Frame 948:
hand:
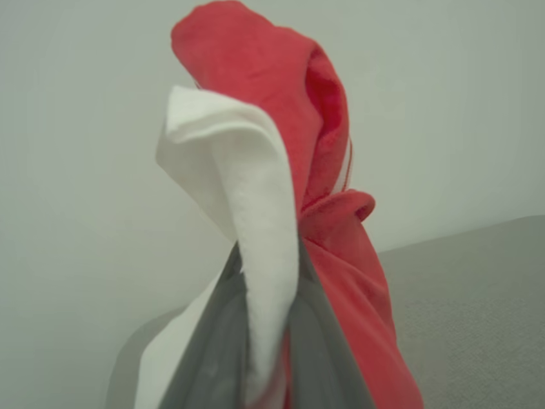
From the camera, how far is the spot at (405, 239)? 65.1 cm
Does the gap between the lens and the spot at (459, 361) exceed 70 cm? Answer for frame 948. no
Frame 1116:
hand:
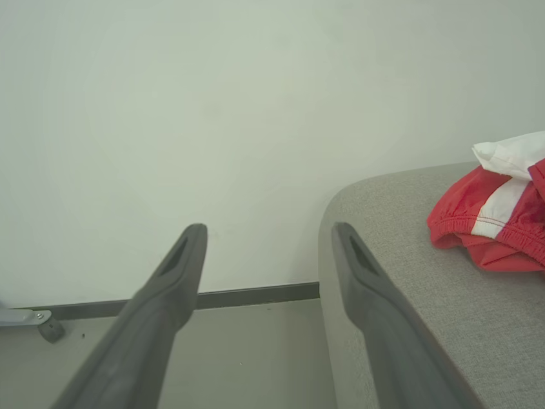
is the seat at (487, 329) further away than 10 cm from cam yes
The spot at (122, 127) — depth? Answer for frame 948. 46.4 cm
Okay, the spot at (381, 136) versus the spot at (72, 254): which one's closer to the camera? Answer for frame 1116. the spot at (381, 136)
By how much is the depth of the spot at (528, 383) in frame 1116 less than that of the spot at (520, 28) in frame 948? 37.9 cm
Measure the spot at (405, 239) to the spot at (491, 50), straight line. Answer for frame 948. 38.6 cm
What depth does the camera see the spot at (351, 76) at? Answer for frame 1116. 52.5 cm
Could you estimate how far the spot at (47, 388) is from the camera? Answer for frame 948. 53.4 cm
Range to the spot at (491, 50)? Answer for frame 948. 56.6 cm
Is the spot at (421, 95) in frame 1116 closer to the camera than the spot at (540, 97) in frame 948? yes
